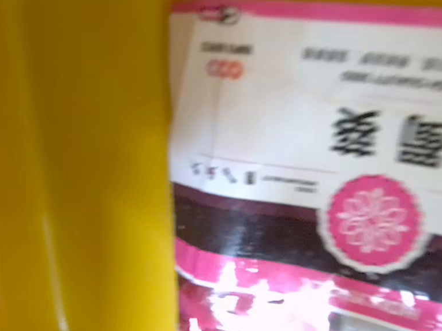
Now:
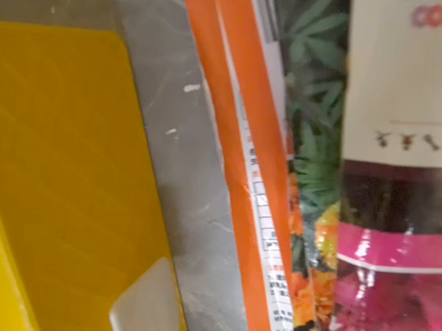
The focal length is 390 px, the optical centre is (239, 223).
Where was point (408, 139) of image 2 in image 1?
moved
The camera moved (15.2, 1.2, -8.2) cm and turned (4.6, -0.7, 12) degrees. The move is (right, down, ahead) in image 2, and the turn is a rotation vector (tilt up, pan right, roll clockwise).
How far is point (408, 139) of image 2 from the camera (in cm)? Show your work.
Match in image 1: it moved, so can't triangulate
Depth ≈ 9.7 cm
